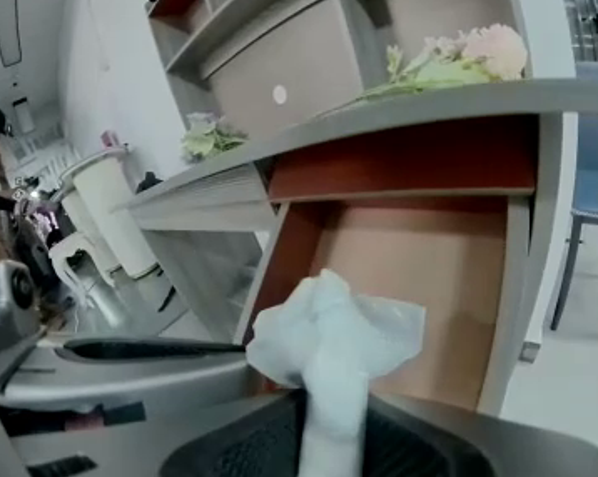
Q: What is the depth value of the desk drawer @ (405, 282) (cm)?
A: 19.7 centimetres
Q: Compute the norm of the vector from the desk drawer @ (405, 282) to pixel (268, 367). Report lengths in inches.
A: 5.4 inches
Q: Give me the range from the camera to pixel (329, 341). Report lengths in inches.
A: 3.8 inches
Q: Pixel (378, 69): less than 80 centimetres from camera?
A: Yes
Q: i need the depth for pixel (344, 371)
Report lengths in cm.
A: 8.8 centimetres
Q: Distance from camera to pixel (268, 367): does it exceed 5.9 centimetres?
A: Yes
